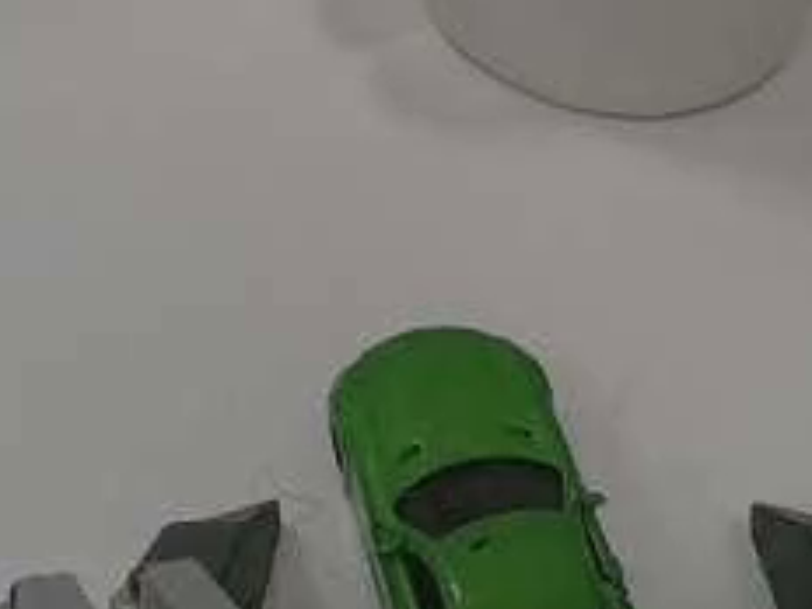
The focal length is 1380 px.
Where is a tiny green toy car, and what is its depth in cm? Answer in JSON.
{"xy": [495, 568], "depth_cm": 20.1}
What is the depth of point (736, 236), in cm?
27.8
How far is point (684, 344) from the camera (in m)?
0.260
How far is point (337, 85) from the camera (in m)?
0.289
